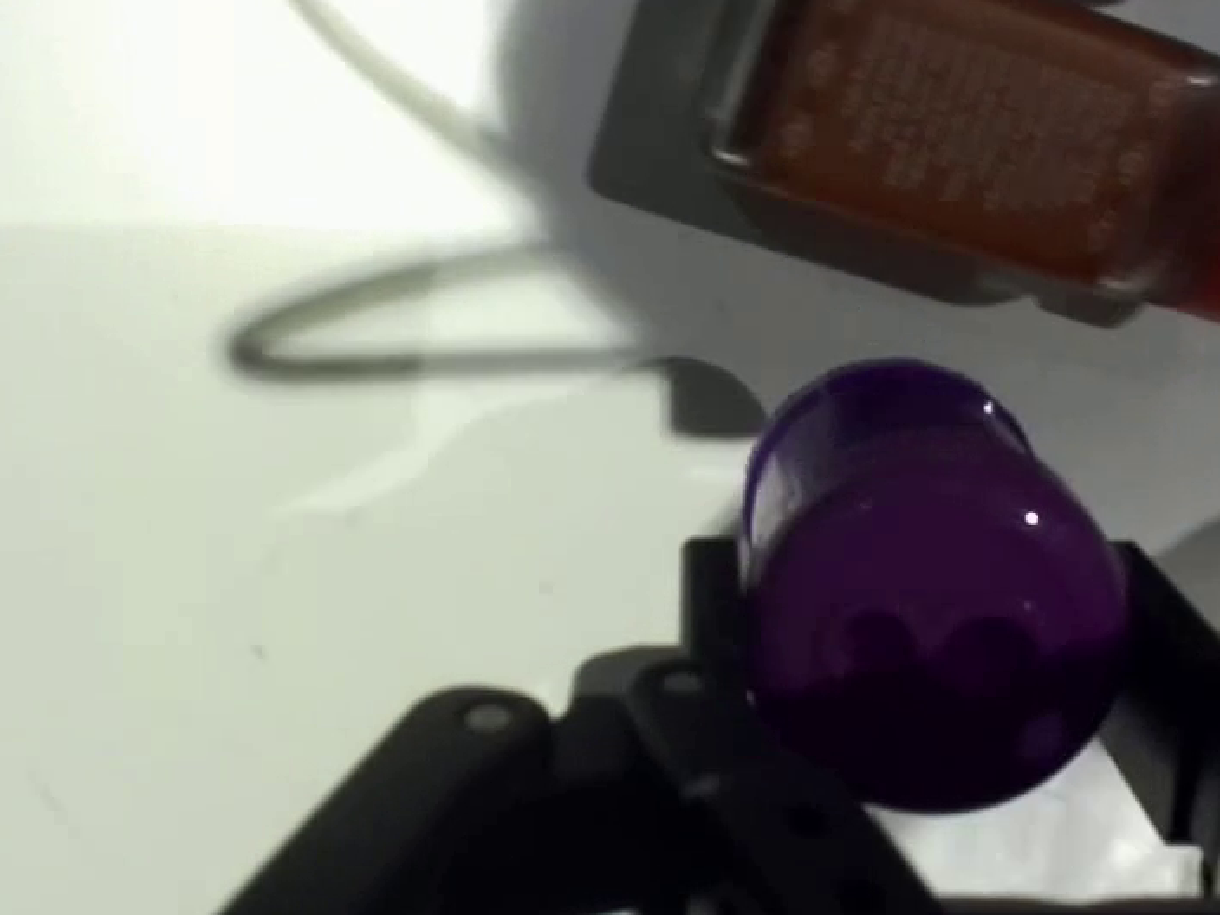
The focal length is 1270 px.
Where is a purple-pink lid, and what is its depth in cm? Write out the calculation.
Position in the image: (934, 577)
Opposite edges: (750, 591), (1122, 579)
Apparent size = sqrt((1122 - 750)^2 + (591 - 579)^2) = 372 px
True size: about 4.1 cm
Distance from the camera = focal length * true size / apparent size = 1270 * 4.1 / 372 = 14.0 cm
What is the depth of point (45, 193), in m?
0.24
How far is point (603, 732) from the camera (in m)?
0.12
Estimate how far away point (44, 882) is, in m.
0.30
